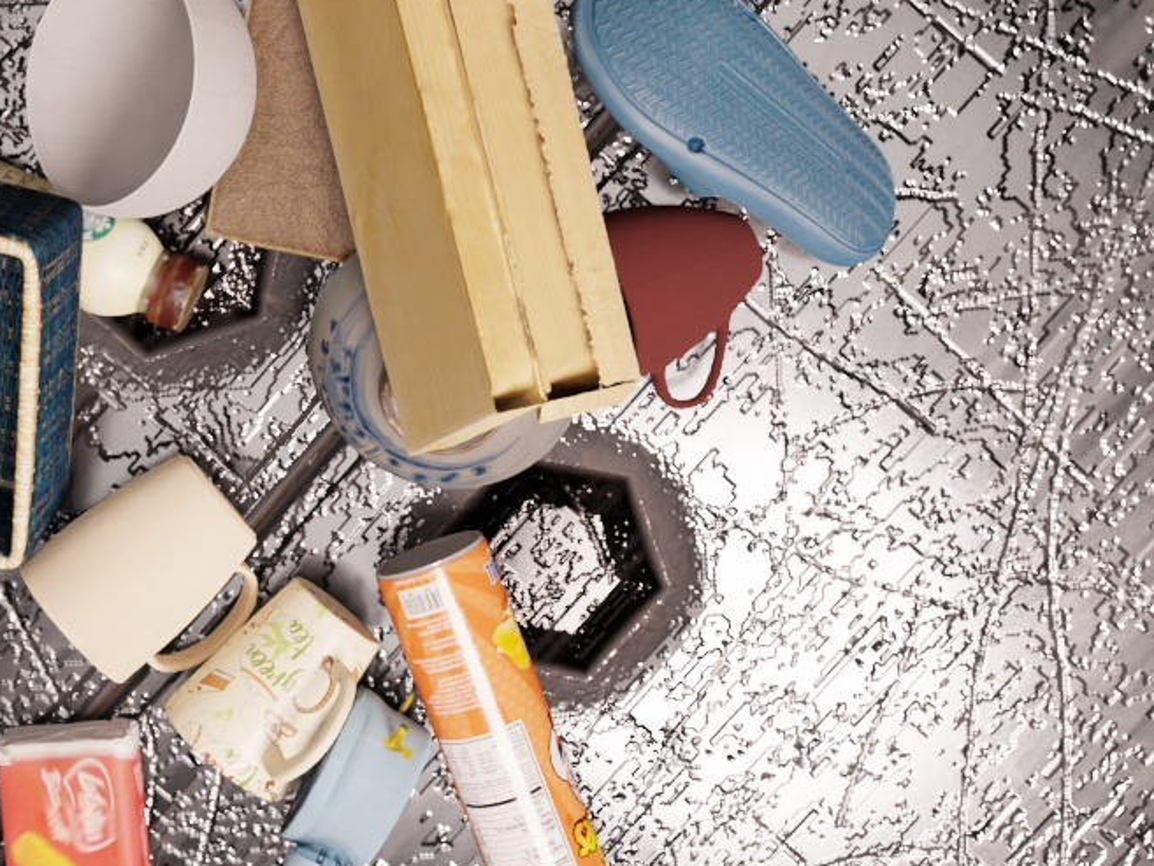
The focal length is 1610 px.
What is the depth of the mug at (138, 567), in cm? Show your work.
Edges: (72, 646), (239, 512)
Actual size: about 11.4 cm
Size in the image = sqrt((239 - 72)^2 + (646 - 512)^2) = 214 px
Distance = focal length * actual size / size in the image = 1610 * 11.4 / 214 = 85.8 cm
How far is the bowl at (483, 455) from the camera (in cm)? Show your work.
Edges: (320, 290), (542, 459)
Actual size: about 14.4 cm
Size in the image = sqrt((542 - 320)^2 + (459 - 290)^2) = 279 px
Distance = focal length * actual size / size in the image = 1610 * 14.4 / 279 = 83.1 cm
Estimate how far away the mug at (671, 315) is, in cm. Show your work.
Edges: (683, 206), (683, 409)
Actual size: about 10.6 cm
Size in the image = 409 - 206 = 203 px
Distance = focal length * actual size / size in the image = 1610 * 10.6 / 203 = 84.1 cm
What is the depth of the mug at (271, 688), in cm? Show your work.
Edges: (355, 615), (211, 765)
Actual size: about 10.9 cm
Size in the image = sqrt((355 - 211)^2 + (765 - 615)^2) = 208 px
Distance = focal length * actual size / size in the image = 1610 * 10.9 / 208 = 84.4 cm
